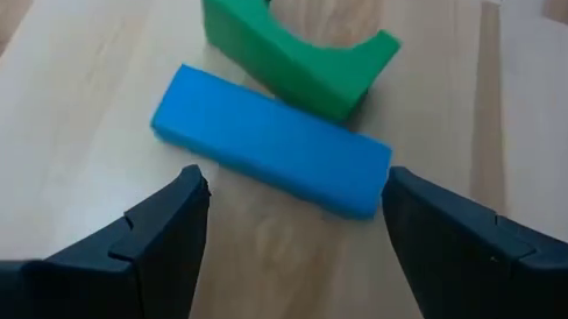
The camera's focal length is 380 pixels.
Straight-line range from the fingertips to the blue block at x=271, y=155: 1.3 centimeters.
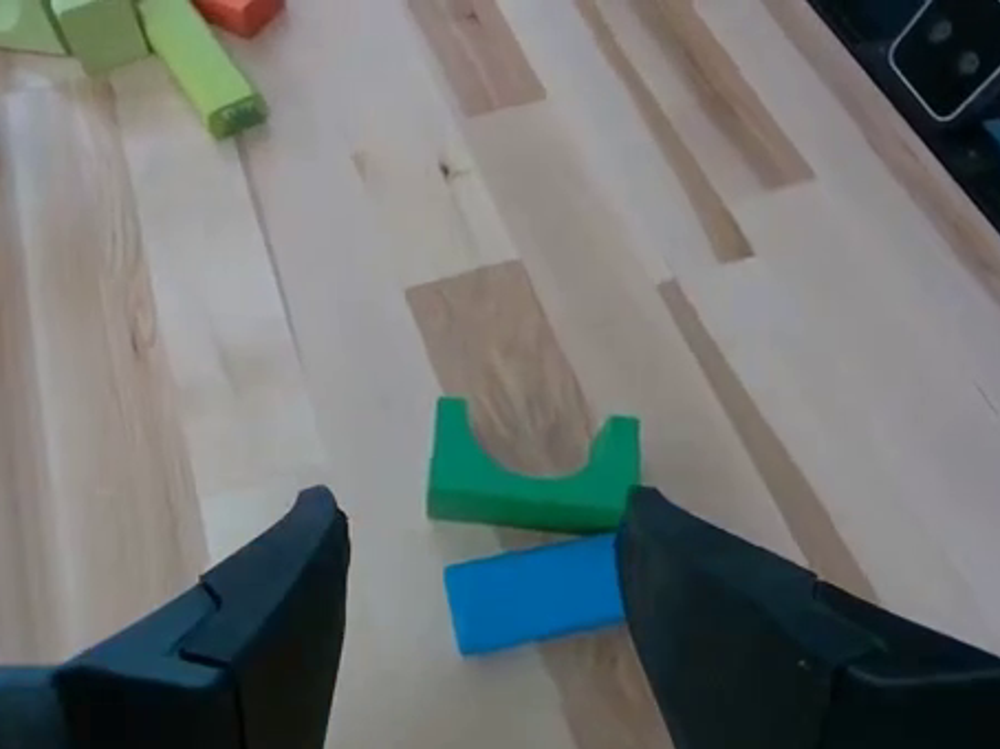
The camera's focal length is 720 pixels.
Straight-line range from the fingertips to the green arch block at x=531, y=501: 9.4 centimeters.
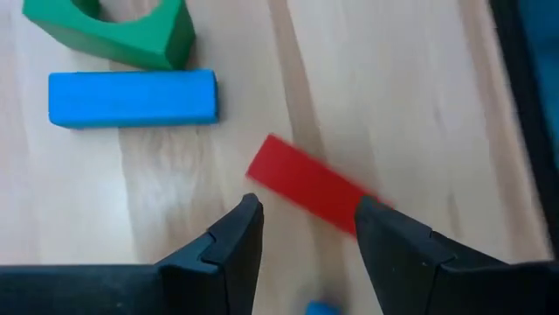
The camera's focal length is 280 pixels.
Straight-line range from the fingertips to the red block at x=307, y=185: 4.0 centimeters.
